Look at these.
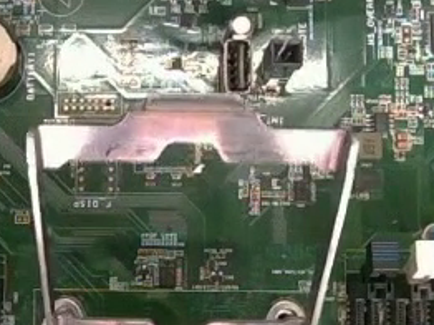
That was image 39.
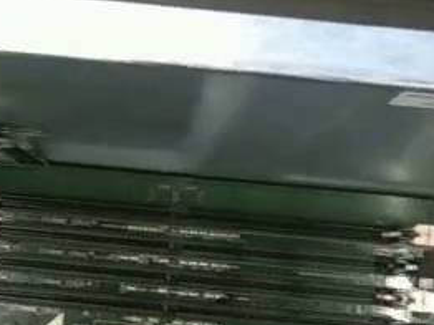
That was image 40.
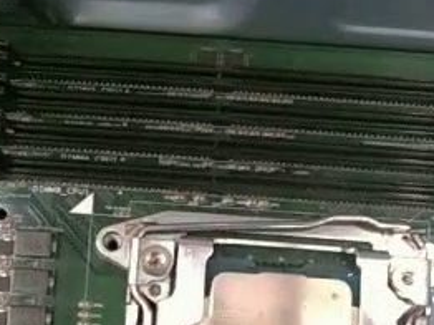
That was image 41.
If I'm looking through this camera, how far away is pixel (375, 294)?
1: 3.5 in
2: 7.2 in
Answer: 2
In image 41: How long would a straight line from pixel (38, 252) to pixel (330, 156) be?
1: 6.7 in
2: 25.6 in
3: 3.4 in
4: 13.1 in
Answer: 3
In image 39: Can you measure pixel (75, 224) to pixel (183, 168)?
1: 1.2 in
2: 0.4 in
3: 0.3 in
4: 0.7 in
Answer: 1
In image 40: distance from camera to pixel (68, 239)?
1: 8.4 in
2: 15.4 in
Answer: 1
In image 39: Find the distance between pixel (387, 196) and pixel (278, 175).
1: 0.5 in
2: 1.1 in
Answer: 2
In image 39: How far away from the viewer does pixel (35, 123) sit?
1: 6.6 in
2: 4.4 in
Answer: 1
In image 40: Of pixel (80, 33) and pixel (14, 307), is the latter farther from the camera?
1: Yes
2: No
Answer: 1
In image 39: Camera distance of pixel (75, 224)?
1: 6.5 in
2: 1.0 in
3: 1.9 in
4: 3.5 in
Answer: 1
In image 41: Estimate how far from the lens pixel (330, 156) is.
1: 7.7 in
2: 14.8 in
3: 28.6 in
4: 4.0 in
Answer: 1
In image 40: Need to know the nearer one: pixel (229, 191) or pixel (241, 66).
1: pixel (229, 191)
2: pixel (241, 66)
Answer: 2
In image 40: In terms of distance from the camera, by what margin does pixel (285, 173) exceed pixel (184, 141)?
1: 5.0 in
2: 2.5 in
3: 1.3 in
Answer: 3
